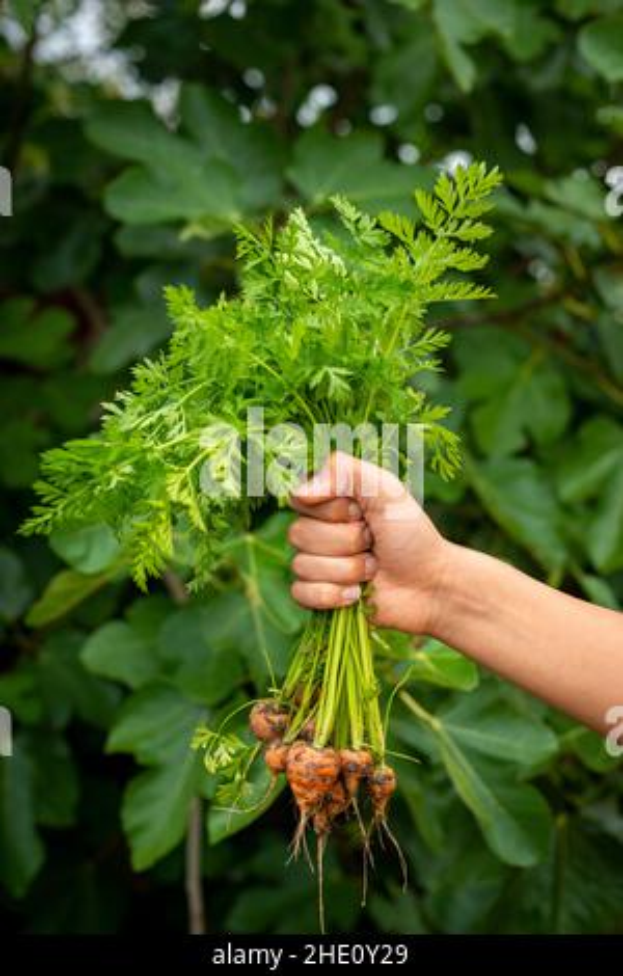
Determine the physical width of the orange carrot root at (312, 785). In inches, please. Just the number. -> 1.2
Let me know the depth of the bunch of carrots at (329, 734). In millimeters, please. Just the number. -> 1191
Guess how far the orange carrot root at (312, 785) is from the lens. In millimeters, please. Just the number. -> 1165
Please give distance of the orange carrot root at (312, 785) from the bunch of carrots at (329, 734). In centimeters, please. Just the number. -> 4.0
